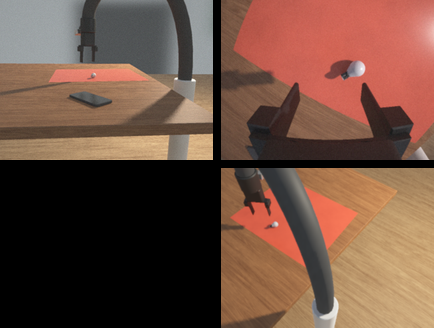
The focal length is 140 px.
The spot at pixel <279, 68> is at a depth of 22 cm.
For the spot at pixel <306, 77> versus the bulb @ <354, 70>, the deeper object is the spot at pixel <306, 77>.
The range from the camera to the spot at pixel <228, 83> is 23 cm.
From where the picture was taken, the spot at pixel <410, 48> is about 20 cm away.
